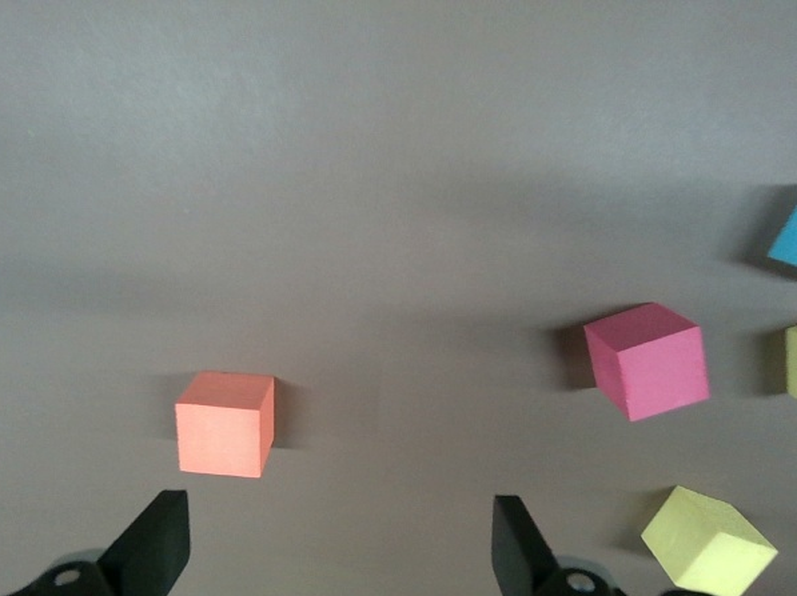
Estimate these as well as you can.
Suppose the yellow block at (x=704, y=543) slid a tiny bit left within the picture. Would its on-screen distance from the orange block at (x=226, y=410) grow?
no
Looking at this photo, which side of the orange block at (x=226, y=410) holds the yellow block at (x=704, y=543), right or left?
right
